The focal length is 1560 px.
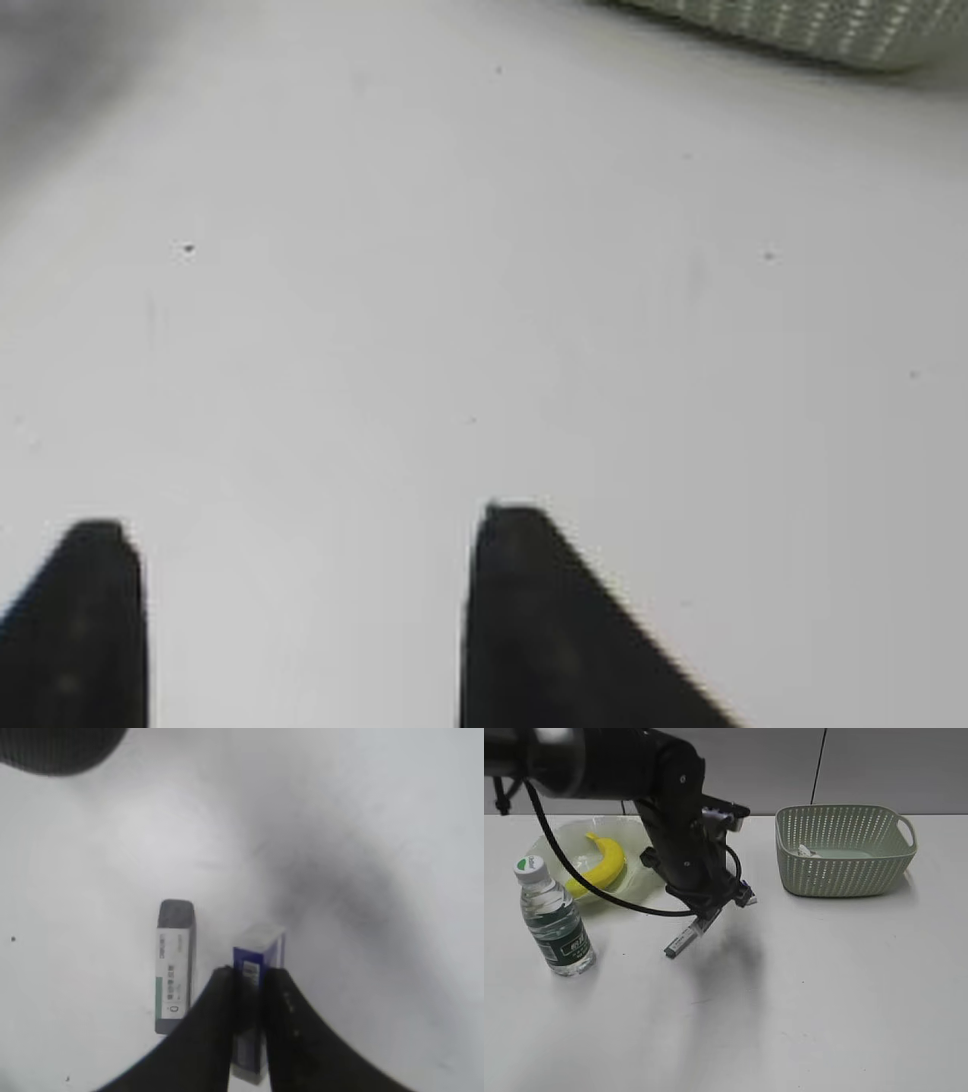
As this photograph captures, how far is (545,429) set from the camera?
407 millimetres

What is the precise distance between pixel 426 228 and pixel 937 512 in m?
0.154

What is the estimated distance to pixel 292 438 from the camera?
398 mm

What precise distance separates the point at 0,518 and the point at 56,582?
0.290 m

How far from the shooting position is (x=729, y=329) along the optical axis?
43.1 cm

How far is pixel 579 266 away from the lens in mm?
442

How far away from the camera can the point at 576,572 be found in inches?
4.25

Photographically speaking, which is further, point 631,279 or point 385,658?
point 631,279

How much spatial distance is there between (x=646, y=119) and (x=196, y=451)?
6.99 inches

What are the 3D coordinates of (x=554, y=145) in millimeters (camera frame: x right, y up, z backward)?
(21, 65, -470)

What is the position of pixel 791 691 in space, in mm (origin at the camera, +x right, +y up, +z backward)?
(69, -74, -368)

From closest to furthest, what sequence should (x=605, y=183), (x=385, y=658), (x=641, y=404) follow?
(x=385, y=658) < (x=641, y=404) < (x=605, y=183)

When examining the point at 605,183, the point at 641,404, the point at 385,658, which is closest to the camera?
the point at 385,658

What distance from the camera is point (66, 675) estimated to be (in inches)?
3.56

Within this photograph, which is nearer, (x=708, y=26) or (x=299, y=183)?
(x=299, y=183)

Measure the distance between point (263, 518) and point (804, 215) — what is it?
0.601 ft

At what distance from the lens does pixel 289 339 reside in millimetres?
417

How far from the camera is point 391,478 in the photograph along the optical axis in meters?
0.394

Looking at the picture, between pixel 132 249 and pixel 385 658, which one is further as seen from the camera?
pixel 132 249

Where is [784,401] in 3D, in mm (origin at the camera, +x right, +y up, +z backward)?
(78, -9, -419)

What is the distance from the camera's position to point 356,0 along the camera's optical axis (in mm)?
504

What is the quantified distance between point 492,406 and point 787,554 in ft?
0.264
